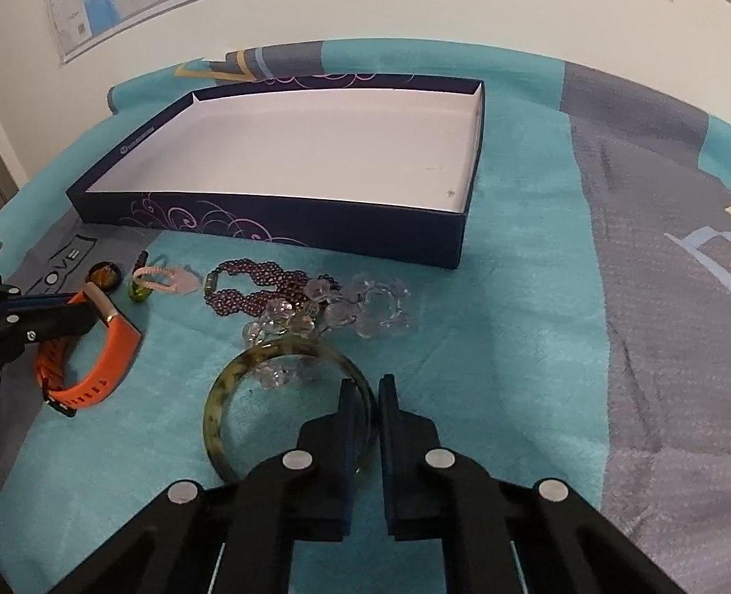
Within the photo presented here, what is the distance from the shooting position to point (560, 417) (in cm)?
11.3

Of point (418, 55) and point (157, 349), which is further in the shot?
point (418, 55)

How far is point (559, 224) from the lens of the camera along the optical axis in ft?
0.577

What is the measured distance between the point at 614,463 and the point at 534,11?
0.367 m

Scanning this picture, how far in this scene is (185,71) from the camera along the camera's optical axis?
1.302 feet

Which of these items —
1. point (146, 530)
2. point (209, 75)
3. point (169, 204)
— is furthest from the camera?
point (209, 75)

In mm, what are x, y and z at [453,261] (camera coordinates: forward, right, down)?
(158, 39, -16)

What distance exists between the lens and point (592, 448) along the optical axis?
0.102m

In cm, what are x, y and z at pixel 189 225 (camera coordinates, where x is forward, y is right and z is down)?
(19.4, -10.3, -4.2)

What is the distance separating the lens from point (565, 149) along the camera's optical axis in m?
0.221

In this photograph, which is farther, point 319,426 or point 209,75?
point 209,75

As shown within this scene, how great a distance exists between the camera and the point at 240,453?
0.118 metres

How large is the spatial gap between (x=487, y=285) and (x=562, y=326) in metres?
0.038

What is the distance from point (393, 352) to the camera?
13.9cm

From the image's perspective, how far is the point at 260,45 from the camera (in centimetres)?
36.3

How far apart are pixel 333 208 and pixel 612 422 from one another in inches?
5.61

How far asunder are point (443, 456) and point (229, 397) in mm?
90
